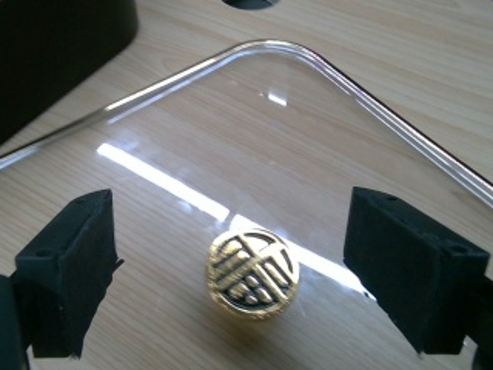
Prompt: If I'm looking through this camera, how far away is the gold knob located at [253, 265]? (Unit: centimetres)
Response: about 12.0 cm

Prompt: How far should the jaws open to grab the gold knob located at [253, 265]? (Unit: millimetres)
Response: about 32 mm

